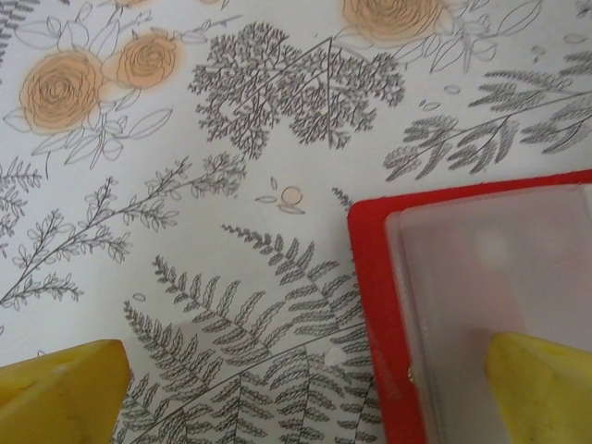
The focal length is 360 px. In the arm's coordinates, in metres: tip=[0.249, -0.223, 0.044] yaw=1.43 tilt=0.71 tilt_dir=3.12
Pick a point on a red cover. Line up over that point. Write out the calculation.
Red cover: at (400, 404)
Going straight down, the gripper lands at: (314, 345)
Gap right in the image ≈ 0.025 m
Gap up in the image ≈ -0.016 m
Image right, in the arm's axes = (cos(yaw), sin(yaw)) = (cos(1.43), sin(1.43)) = (0.140, 0.990)
Image up, in the arm's axes = (-sin(yaw), cos(yaw)) = (-0.990, 0.140)
Move = gap right × image right + gap up × image up = 0.025 × (0.140, 0.990) + (-0.016) × (-0.990, 0.140) = (0.019, 0.023) m
Target = tip + move = (0.249, -0.223) + (0.019, 0.023) = (0.268, -0.200) m
Length of the move = √(0.019² + 0.023²) = 0.030 m
Lined up before moving (within 0.02 m)? 0.030 ≥ 0.02, so no
